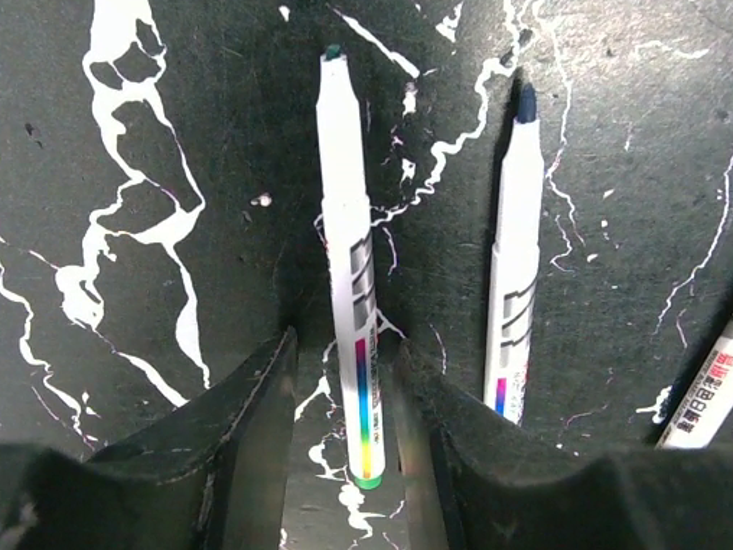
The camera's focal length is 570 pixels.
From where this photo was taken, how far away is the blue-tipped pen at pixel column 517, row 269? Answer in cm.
Around 12.3 cm.
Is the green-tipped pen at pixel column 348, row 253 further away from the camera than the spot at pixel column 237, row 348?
No
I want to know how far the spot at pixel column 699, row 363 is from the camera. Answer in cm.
15.2 cm, roughly.
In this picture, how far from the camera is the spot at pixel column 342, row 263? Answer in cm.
Close to 12.7 cm.
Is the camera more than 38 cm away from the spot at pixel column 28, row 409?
No
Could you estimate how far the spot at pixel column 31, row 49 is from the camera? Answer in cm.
10.4 cm, roughly.
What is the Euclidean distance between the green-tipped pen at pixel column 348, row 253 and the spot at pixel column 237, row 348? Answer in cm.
My estimate is 4.7 cm.
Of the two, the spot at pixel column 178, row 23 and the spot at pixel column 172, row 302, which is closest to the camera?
The spot at pixel column 178, row 23 is nearer.
